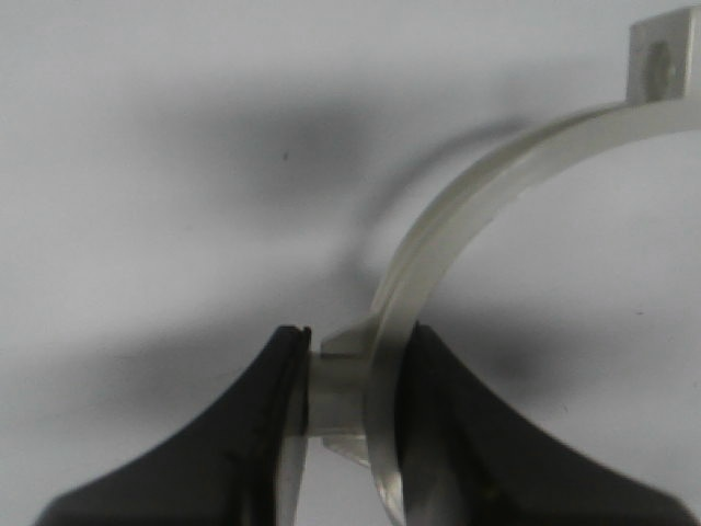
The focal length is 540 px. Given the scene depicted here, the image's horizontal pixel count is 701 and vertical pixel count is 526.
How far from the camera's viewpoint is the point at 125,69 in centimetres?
14.6

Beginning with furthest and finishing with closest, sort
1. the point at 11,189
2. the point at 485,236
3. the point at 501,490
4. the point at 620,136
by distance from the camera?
the point at 485,236, the point at 11,189, the point at 620,136, the point at 501,490

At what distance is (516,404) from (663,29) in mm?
118

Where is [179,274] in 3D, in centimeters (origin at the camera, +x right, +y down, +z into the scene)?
(-4.9, 1.0, 15.3)

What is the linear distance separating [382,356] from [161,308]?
73mm

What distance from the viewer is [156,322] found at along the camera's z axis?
6.05 inches

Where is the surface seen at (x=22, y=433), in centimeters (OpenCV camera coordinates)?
(-9.1, 5.4, 15.0)

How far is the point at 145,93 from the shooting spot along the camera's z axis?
14.8 cm

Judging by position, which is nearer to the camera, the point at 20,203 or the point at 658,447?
the point at 20,203

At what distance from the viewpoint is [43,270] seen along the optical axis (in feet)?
0.483

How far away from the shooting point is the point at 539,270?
0.173 m

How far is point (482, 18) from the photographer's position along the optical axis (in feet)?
0.527

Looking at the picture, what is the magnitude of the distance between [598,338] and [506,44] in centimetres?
9.9

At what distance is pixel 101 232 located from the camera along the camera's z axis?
0.149 metres

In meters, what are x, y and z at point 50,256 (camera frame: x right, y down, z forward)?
(-0.082, 0.005, 0.147)

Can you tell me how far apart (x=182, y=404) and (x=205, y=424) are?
85mm

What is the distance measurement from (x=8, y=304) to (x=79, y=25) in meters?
0.077

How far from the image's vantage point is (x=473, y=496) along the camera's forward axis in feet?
0.217

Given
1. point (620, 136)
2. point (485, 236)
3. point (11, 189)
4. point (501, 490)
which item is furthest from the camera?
point (485, 236)

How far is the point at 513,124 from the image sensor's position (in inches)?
6.45

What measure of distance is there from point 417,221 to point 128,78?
0.088 metres

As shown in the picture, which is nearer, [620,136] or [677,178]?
[620,136]

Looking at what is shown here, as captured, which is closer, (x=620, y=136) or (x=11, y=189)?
(x=620, y=136)
